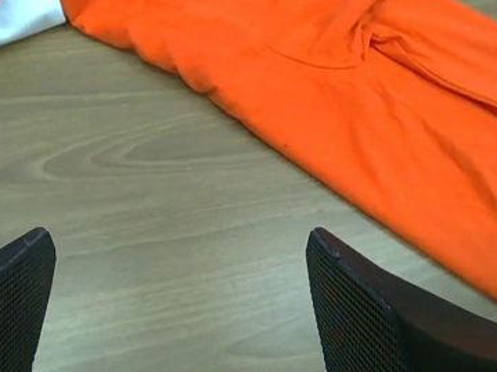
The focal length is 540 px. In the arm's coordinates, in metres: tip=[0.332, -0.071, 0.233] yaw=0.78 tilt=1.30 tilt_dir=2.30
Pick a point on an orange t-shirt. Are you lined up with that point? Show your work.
Orange t-shirt: pixel (493, 152)
Where the gripper would land if lowered straight down: (134, 338)
Gap right in the picture ≈ 0.283 m
Gap up in the picture ≈ 0.149 m
Picture right, in the arm's axes = (cos(yaw), sin(yaw)) = (cos(0.78), sin(0.78)) = (0.711, 0.703)
Picture up, in the arm's axes = (-sin(yaw), cos(yaw)) = (-0.703, 0.711)
Move = gap right × picture right + gap up × picture up = 0.283 × (0.711, 0.703) + 0.149 × (-0.703, 0.711) = (0.096, 0.305) m
Goal = tip + move = (0.332, -0.071) + (0.096, 0.305) = (0.428, 0.234) m
Distance to move = √(0.096² + 0.305²) = 0.320 m
Lined up (within 0.02 m)? 0.320 ≥ 0.02, so no
